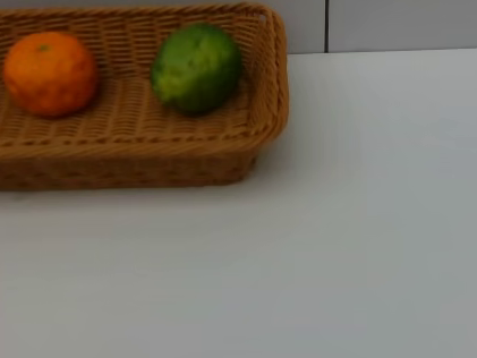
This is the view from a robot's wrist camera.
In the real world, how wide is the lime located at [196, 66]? 7.4 cm
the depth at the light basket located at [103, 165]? 51.5 cm
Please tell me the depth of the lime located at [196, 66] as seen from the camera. 55.9 cm
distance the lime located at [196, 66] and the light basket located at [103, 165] 11.6 cm
